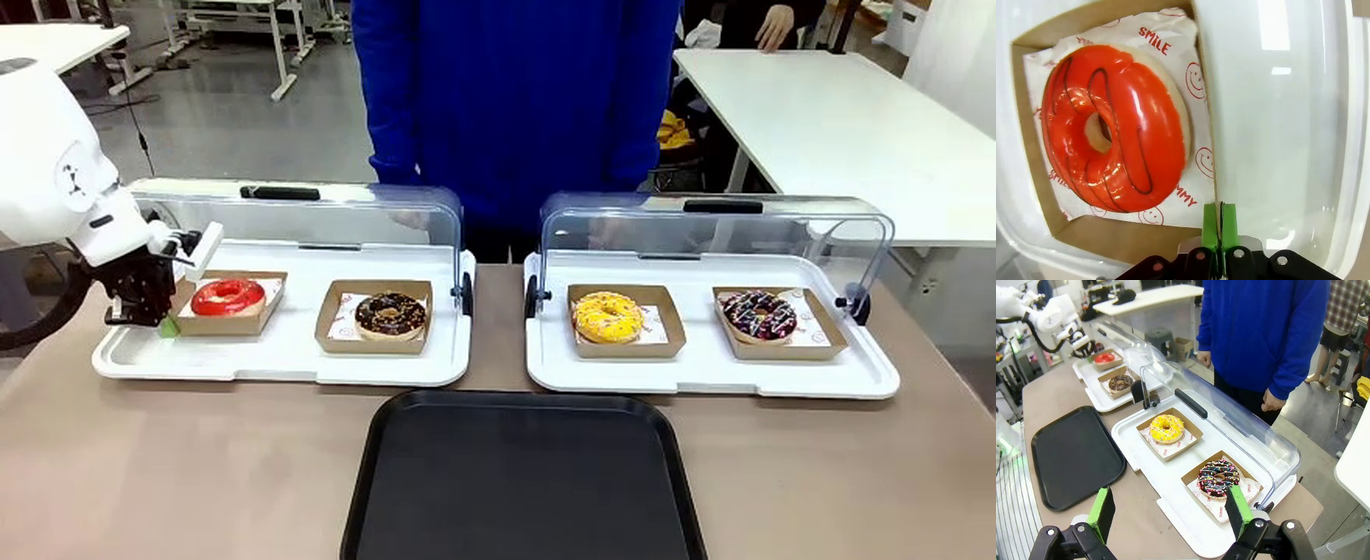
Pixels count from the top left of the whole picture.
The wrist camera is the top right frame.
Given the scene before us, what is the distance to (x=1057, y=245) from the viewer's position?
221 mm

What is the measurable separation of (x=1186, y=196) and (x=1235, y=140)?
4.5 cm

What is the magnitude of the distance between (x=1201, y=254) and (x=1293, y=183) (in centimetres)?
8.4

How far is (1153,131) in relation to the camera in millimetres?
129

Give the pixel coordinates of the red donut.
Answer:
[1113, 137]

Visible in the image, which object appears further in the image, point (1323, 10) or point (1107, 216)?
point (1107, 216)

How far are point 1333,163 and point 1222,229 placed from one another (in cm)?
7.9

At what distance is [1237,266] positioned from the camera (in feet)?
0.297

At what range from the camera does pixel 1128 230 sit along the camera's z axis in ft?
0.607

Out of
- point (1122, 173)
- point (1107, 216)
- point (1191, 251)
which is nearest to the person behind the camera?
point (1191, 251)

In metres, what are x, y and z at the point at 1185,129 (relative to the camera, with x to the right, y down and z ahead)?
(0.001, -0.005, 0.137)

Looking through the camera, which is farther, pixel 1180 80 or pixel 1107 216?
pixel 1107 216

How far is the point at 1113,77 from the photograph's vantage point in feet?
0.420

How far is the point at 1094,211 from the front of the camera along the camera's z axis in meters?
0.199

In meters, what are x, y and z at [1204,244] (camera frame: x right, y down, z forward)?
(0.009, 0.044, 0.109)

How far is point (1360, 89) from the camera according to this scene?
110 mm

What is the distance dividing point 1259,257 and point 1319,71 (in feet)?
0.331

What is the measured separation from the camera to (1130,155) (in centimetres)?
13.4
